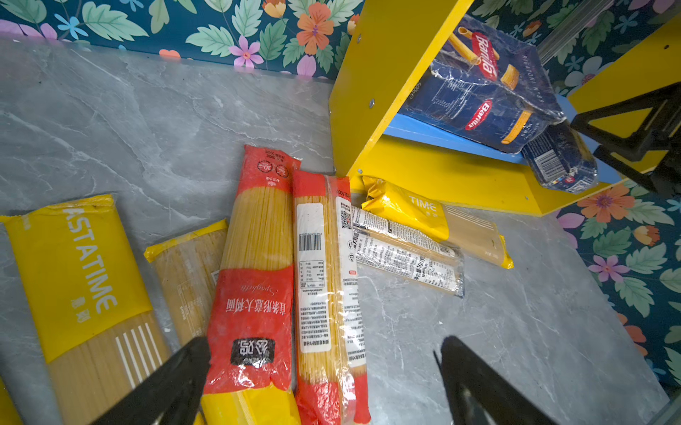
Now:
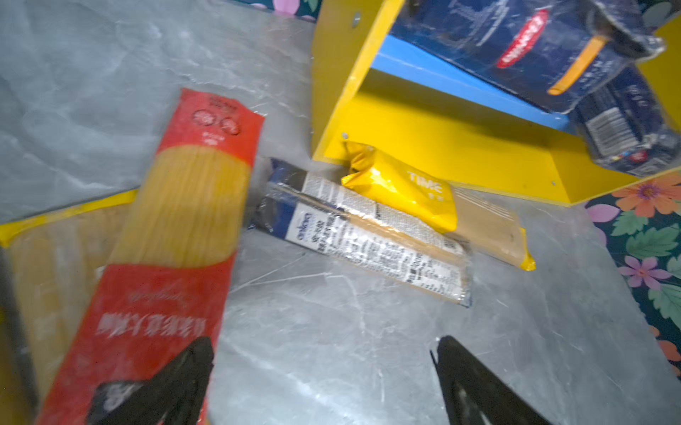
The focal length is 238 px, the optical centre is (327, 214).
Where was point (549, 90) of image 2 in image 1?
[502, 141]
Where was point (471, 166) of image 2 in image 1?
[458, 188]
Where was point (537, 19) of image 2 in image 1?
[486, 104]
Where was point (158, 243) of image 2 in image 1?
[251, 254]
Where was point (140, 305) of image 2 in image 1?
[248, 293]
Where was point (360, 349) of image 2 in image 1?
[383, 330]
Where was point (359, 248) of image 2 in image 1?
[377, 254]
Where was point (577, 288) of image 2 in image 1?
[551, 282]
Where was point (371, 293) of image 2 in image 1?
[388, 289]
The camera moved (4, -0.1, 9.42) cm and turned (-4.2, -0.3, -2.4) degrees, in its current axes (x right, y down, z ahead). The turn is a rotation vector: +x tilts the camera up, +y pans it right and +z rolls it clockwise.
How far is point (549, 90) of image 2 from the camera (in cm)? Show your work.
Same point in image 1: (502, 141)
Lens distortion: small, but non-square pixels can throw off triangulation
Depth: about 20.5 cm
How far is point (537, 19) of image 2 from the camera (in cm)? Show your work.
Same point in image 1: (486, 104)
Lens distortion: small, but non-square pixels can throw off triangulation
Depth: about 16.6 cm
